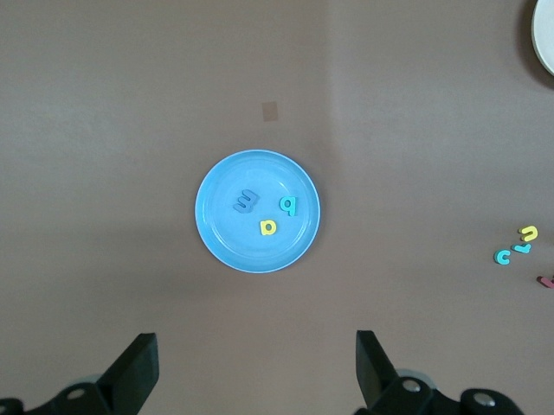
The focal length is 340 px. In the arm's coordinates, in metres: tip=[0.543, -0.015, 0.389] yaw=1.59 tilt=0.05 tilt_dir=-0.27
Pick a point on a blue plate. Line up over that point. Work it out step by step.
Blue plate: pixel (256, 211)
Going straight down, the gripper lands at: (276, 218)
Gap right in the image ≈ -0.033 m
Gap up in the image ≈ 0.012 m
Image right, in the arm's axes = (cos(yaw), sin(yaw)) = (cos(1.59), sin(1.59)) = (-0.019, 1.000)
Image up, in the arm's axes = (-sin(yaw), cos(yaw)) = (-1.000, -0.019)
Move = gap right * image right + gap up * image up = -0.033 * (-0.019, 1.000) + 0.012 * (-1.000, -0.019) = (-0.011, -0.033) m
Goal = tip + move = (0.543, -0.015) + (-0.011, -0.033) = (0.532, -0.048) m
Distance to move = sqrt((-0.011)^2 + (-0.033)^2) = 0.035 m
Lined up before the move (within 0.02 m)? 0.035 >= 0.02, so no
